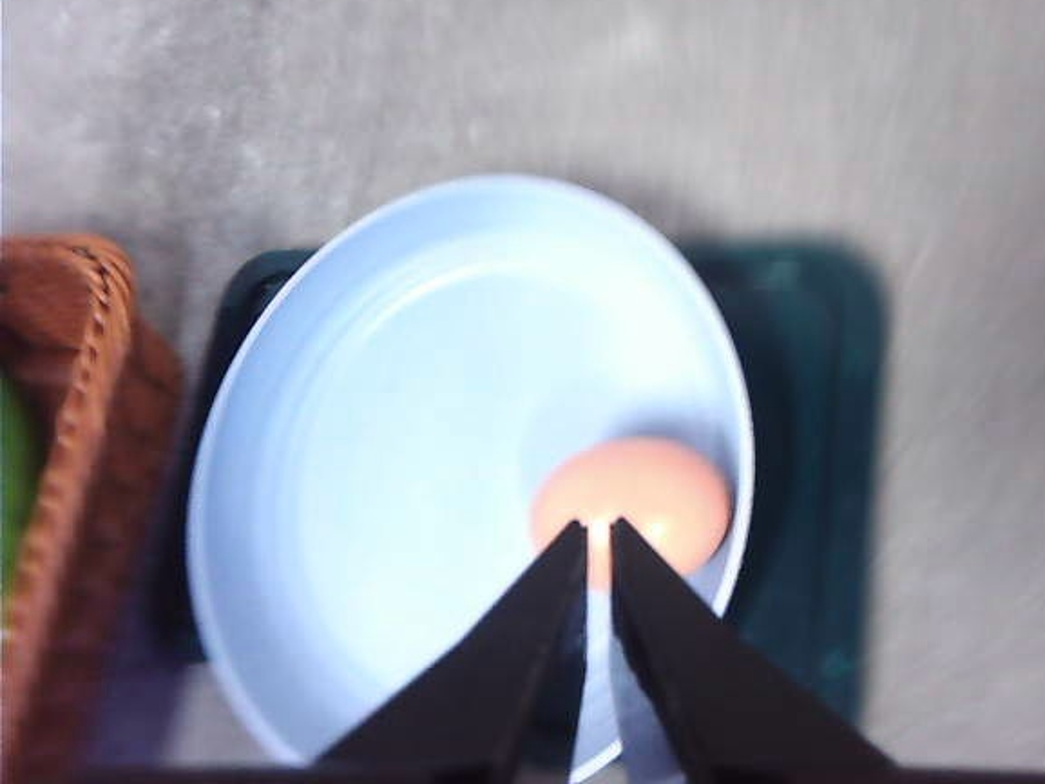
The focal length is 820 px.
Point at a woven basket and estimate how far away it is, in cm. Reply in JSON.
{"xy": [95, 372], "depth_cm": 29.3}
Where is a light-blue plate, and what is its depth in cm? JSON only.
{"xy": [493, 326], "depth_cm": 29.6}
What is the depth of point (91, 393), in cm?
29.0
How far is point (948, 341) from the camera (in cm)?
24.5
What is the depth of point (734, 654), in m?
0.083
